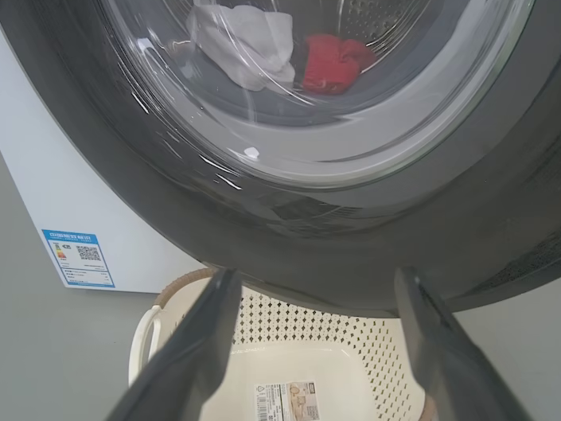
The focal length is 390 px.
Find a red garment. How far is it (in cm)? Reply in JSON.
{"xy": [336, 57], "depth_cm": 42.0}
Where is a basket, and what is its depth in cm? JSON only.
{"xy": [326, 353], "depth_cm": 57.2}
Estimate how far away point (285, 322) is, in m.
0.552
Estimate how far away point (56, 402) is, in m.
0.479
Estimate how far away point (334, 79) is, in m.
0.424
